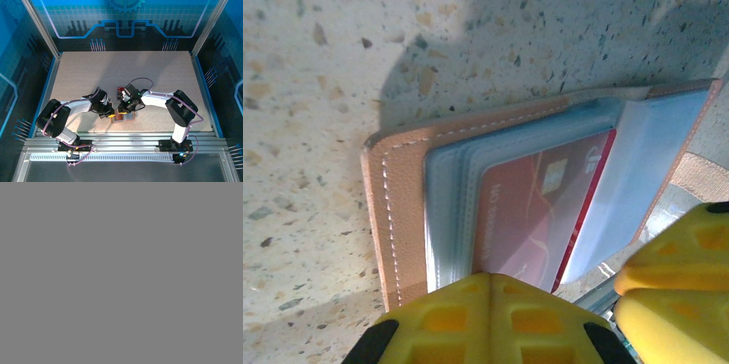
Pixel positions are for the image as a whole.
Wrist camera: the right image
<question>how much to nudge the hand left or right for the open card holder @ 398,205
(Unit: centimeters)</question>
<answer>Left: 2.1 cm.</answer>
<question>What is the distance between the camera and the open card holder @ 398,205 (centimeters)?</question>
<answer>About 6.8 cm.</answer>
